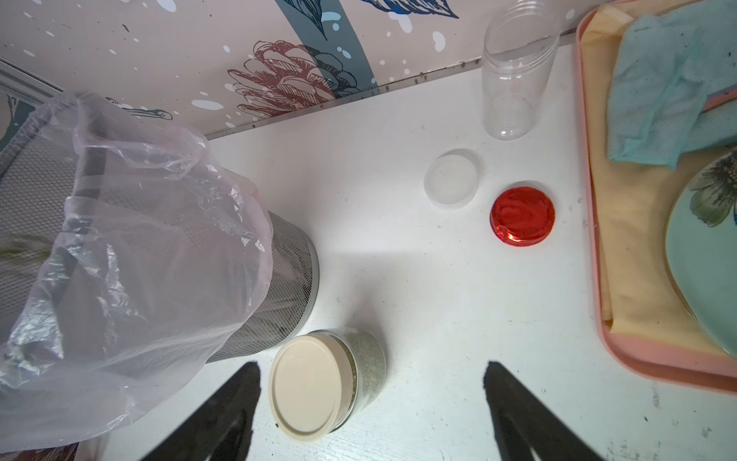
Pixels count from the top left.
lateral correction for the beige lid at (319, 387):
Left.
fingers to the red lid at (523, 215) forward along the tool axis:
20.4 cm.
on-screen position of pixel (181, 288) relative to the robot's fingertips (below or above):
Above.
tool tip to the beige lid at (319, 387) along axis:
8.1 cm.
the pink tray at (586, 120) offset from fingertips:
Right: 24.2 cm / up: 5.9 cm / forward: 25.0 cm.
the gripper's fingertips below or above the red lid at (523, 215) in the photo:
Below.
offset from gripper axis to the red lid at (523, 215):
Right: 16.9 cm / down: 3.0 cm.
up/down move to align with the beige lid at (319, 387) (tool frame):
Down: 12.9 cm.
